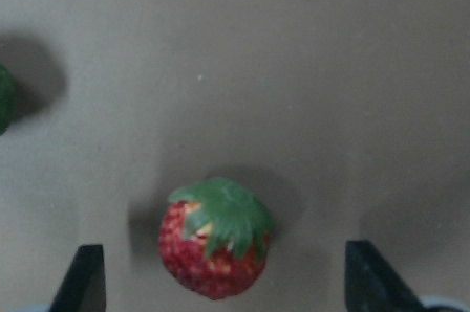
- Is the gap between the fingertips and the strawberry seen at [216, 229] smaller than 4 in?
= yes
